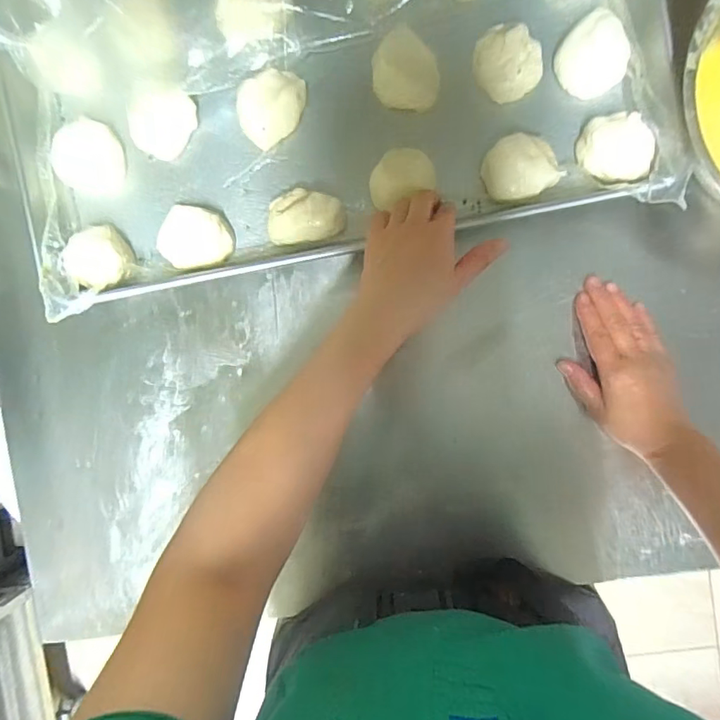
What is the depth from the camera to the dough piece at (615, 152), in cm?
44.7
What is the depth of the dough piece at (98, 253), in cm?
47.9
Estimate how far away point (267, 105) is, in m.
0.449
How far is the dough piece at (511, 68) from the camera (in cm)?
44.8
